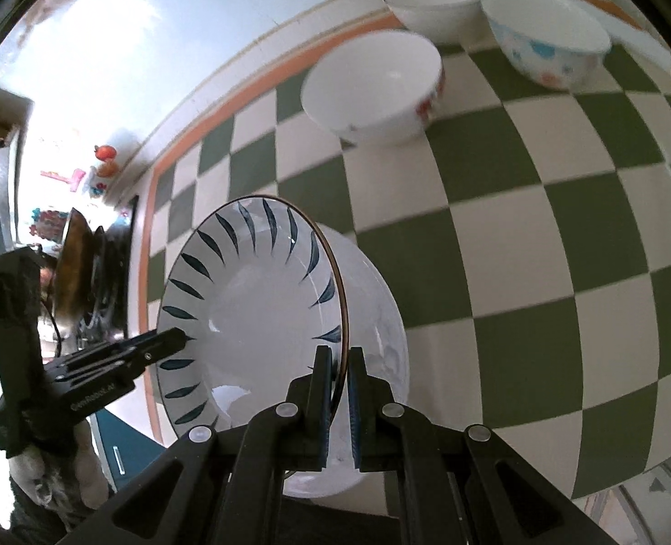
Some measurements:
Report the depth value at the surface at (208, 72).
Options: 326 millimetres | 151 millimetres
326 millimetres

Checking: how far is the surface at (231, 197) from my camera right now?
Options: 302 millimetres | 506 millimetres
302 millimetres

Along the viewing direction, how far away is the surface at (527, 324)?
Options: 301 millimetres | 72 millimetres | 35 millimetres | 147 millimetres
147 millimetres

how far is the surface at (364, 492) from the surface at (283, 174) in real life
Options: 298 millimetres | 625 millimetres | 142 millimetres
298 millimetres

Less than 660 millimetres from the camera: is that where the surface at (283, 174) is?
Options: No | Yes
Yes

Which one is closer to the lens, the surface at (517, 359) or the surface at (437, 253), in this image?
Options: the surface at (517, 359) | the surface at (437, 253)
the surface at (517, 359)

